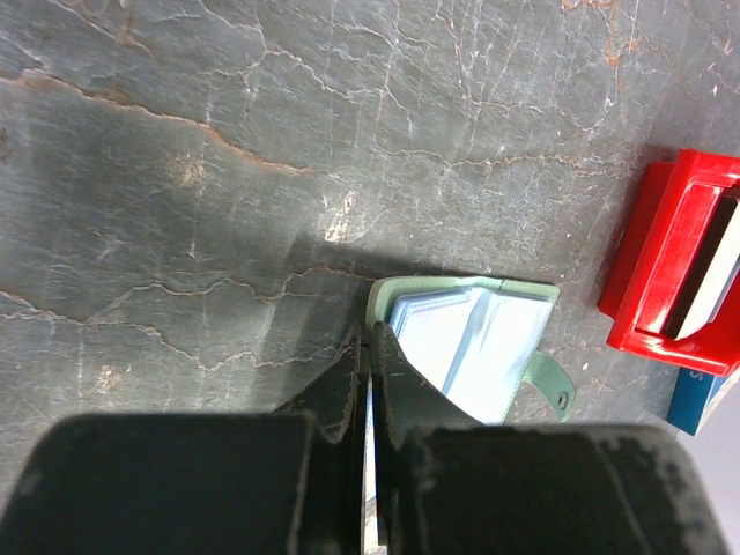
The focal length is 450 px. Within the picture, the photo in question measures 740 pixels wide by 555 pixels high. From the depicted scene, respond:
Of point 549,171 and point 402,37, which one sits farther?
point 549,171

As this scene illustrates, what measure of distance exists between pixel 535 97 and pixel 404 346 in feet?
0.38

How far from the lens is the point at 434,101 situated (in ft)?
0.52

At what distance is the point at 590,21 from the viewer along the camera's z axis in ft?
0.63

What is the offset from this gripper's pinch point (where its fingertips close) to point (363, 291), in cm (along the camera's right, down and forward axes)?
(-0.3, -1.5, 2.3)

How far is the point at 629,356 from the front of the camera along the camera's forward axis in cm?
39.2

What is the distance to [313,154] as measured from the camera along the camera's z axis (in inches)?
5.43

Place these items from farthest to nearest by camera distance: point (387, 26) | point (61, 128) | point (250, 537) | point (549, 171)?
point (549, 171) > point (387, 26) > point (61, 128) > point (250, 537)

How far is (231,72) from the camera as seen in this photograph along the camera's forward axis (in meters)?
0.12

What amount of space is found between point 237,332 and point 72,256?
52mm

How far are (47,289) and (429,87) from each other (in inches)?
5.02

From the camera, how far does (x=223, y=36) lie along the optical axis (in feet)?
0.36

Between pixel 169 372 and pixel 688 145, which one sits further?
pixel 688 145

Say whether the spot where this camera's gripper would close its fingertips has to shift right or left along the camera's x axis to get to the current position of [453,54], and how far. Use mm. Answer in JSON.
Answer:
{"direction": "right", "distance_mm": 28}

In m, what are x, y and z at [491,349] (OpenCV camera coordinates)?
(0.060, 0.037, 0.235)

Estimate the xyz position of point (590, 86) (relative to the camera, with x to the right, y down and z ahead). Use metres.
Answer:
(0.099, -0.089, 0.208)

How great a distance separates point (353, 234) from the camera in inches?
6.25

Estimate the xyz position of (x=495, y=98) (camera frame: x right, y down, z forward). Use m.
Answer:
(0.046, -0.070, 0.175)

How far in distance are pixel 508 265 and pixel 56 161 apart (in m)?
0.18

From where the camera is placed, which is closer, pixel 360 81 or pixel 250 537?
pixel 250 537

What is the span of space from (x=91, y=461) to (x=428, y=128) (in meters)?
0.15

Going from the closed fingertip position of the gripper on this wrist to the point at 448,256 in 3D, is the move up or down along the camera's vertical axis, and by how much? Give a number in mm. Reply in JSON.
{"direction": "up", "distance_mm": 29}

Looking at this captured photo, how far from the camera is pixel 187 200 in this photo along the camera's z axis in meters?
0.12

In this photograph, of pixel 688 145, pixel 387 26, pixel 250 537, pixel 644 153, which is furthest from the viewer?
pixel 688 145

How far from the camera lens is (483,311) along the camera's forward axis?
0.22 metres

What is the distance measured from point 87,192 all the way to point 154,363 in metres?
0.05

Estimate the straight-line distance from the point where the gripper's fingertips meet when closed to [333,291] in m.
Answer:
0.03
